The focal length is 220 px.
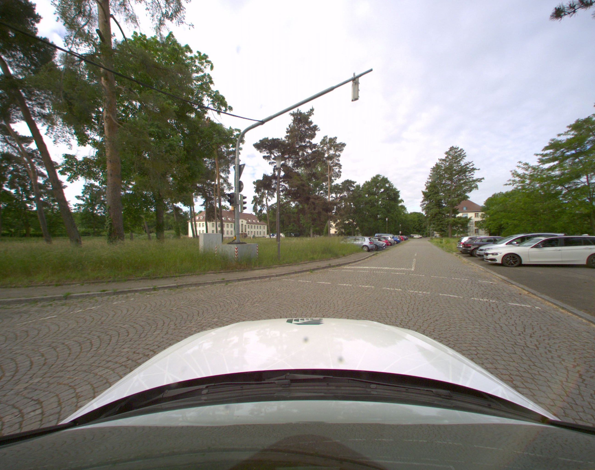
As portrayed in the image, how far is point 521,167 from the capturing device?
64.7 feet

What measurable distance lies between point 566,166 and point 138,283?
2607cm

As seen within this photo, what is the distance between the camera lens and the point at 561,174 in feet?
57.3

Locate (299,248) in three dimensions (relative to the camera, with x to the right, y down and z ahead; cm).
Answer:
(-13, 87, 1292)

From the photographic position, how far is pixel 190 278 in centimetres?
806

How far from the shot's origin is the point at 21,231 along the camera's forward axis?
219ft

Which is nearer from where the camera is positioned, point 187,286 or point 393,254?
point 187,286

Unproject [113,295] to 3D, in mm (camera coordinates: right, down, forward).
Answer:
(-5355, 1748, 6332)

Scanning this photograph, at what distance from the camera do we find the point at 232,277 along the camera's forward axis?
8.23 metres

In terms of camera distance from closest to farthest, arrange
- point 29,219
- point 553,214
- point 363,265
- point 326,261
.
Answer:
point 363,265 → point 326,261 → point 553,214 → point 29,219

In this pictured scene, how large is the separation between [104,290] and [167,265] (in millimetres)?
2370

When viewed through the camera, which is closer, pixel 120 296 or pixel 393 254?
pixel 120 296

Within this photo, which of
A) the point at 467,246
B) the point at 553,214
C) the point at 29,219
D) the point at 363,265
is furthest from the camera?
the point at 29,219

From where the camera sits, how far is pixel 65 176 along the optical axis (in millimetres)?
16195

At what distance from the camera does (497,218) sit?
19338mm

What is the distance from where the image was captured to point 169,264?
8.82 meters

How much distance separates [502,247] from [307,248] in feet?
34.4

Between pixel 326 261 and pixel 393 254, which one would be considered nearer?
pixel 326 261

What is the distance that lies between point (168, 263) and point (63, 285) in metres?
2.88

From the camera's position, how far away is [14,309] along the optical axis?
17.1 feet

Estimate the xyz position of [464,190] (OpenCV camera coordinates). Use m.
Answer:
(49.19, -12.79, 67.44)

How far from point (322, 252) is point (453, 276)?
7.35 m

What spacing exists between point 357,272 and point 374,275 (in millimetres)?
1003
